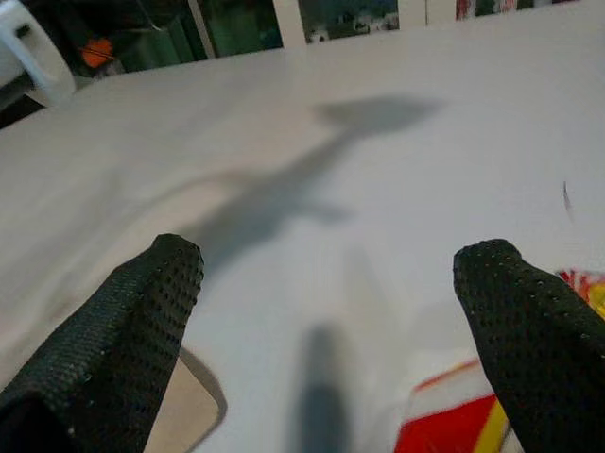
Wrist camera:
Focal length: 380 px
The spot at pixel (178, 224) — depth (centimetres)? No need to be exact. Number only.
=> 27
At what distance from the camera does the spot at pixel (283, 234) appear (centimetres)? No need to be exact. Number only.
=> 23
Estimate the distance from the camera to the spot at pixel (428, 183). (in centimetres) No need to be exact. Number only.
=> 24
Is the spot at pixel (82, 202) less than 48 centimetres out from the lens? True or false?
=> true
